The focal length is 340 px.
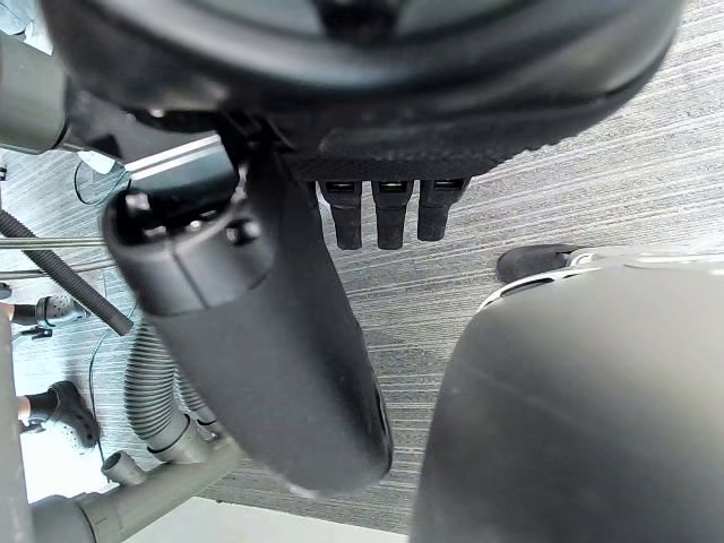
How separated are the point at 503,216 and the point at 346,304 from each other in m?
0.572

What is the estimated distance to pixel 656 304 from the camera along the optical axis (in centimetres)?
13.2

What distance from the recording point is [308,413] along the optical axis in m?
0.064

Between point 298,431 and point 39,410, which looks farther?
point 39,410

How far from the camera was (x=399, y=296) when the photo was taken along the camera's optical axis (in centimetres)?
65.5

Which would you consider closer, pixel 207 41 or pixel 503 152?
pixel 207 41

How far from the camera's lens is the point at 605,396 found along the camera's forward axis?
0.103m

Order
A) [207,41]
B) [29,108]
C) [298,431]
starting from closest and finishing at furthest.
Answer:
[207,41]
[298,431]
[29,108]

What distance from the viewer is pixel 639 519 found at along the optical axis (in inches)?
2.85

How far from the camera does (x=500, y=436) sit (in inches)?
3.94

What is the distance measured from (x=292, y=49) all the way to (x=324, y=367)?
0.049 m

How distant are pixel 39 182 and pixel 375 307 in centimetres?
118.0

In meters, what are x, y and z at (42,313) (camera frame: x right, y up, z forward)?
(-1.047, -0.123, 1.101)

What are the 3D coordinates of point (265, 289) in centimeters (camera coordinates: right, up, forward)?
(-1.5, -0.2, 5.1)

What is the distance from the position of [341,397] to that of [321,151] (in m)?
0.047

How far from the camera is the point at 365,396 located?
0.247ft

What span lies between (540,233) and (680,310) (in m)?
0.471

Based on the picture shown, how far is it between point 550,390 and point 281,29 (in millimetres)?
118

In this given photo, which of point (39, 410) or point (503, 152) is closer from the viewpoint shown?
point (503, 152)

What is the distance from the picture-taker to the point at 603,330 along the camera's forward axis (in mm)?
126

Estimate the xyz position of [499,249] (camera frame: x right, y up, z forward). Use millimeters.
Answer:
(228, 45, 583)

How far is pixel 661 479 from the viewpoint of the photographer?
7.9cm

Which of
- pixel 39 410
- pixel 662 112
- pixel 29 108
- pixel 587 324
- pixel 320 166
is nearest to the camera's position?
pixel 320 166
